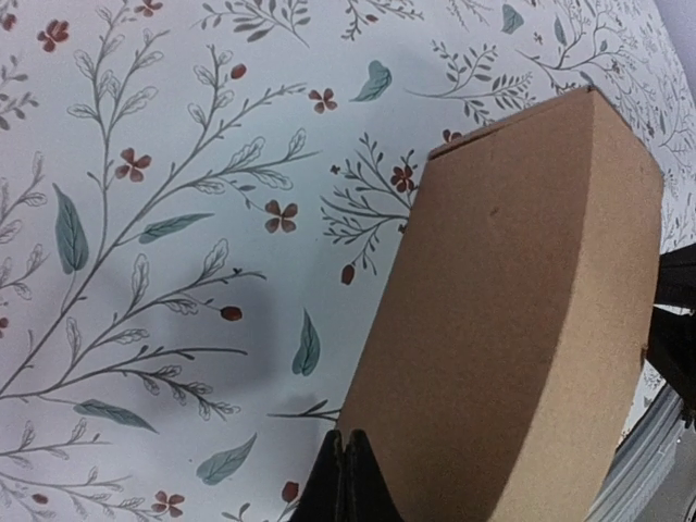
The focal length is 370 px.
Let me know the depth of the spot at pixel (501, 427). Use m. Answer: 0.074m
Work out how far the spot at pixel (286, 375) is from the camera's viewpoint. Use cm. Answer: 14.2cm
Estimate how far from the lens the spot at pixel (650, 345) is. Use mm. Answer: 109mm
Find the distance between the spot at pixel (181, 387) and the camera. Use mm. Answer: 128mm
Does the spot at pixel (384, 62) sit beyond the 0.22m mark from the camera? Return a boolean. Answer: false
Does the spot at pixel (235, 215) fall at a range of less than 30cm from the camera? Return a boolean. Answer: true
